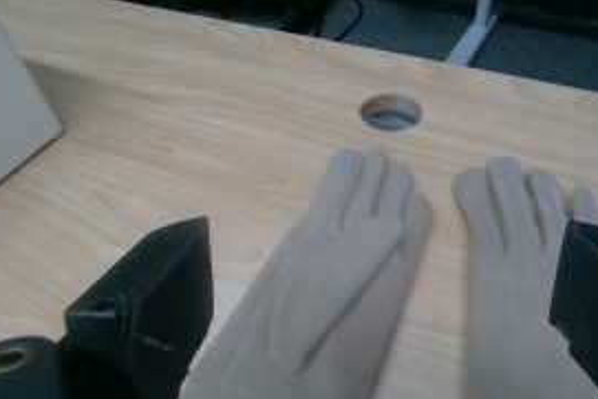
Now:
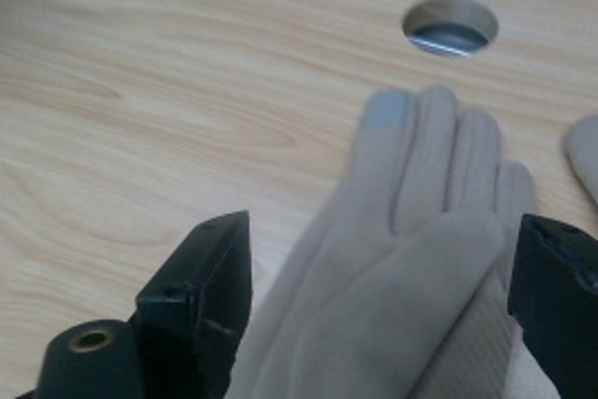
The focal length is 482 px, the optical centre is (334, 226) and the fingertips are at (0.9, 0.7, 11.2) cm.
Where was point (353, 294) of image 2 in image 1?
[314, 260]
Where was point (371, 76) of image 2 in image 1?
[336, 142]
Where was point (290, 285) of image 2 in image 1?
[278, 260]
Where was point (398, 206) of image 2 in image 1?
[345, 216]
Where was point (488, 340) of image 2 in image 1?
[392, 289]
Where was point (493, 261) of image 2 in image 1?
[395, 244]
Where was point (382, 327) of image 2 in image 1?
[329, 277]
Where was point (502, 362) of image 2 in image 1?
[400, 302]
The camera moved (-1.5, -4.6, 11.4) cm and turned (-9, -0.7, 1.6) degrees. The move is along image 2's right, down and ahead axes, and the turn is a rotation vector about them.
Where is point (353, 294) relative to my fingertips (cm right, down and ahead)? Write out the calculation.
In image 1: (314, 260)
Lens distortion: small
With the camera's turn undone = (314, 260) rotated by (9, 0.7, -1.6) degrees = (320, 185)
Disparity in y = 185 - 294 = -109 px
Pixels from centre = 185 - 226 = -41 px
Depth = (focal length * move down - pixels from centre * move ahead) / disparity = (482 * (-4.6) - (-41) * 11.4) / (-109) = (-2217.2 - (-467.4)) / (-109) = -1749.8 / (-109) = 16.1 cm
Right of the camera = (x - centre x) * depth / focal length = (353 - 334) * 16.1 / 482 = 0.6 cm
Down from the camera = (y - centre y) * depth / focal length = (294 - 226) * 16.1 / 482 = 2.3 cm
From the fingertips = (right, down, depth) - fingertips = (0.6, 2.3, 16.1) - (0.9, 0.7, 11.2) = (-0.3, 1.6, 4.9) cm
Between the fingers? no
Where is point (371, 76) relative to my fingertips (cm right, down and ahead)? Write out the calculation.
In image 1: (336, 142)
Lens distortion: small
With the camera's turn undone = (336, 142) rotated by (9, 0.7, -1.6) degrees = (339, 61)
Disparity in x = 339 - 371 = -32 px
Pixels from centre = 339 - 334 = 5 px
Depth = (focal length * move right - pixels from centre * move ahead) / disparity = (482 * (-1.5) - 5 * 11.4) / (-32) = (-723 - 57) / (-32) = -780 / (-32) = 24.4 cm
Right of the camera = (x - centre x) * depth / focal length = (371 - 334) * 24.4 / 482 = 1.9 cm
Down from the camera = (y - centre y) * depth / focal length = (76 - 226) * 24.4 / 482 = -7.6 cm
From the fingertips = (right, down, depth) - fingertips = (1.9, -7.6, 24.4) - (0.9, 0.7, 11.2) = (1.0, -8.3, 13.2) cm
Between the fingers? no
